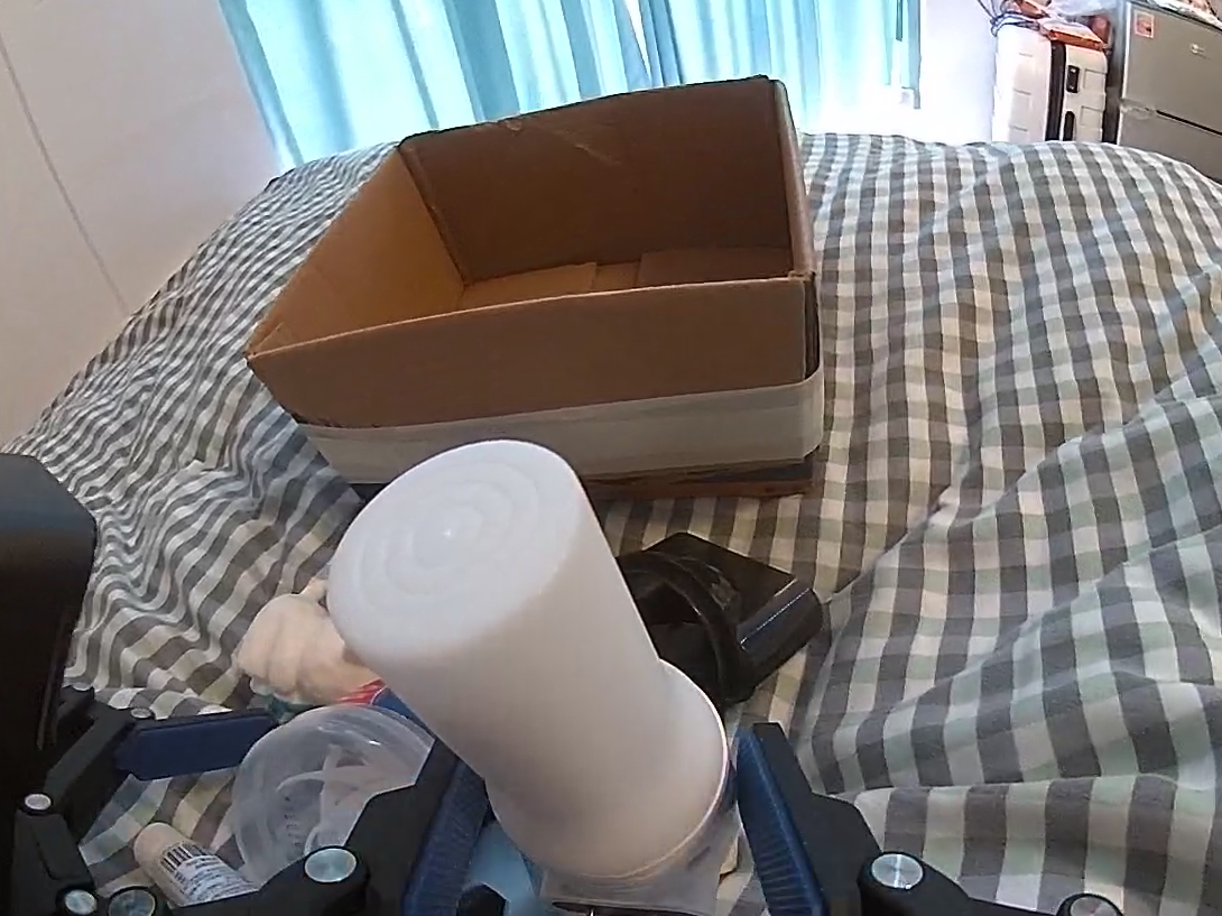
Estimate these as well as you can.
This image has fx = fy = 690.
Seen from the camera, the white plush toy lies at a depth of 236 millimetres.
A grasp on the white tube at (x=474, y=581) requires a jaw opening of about 26 millimetres.
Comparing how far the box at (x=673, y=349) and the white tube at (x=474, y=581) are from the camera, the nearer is the white tube.
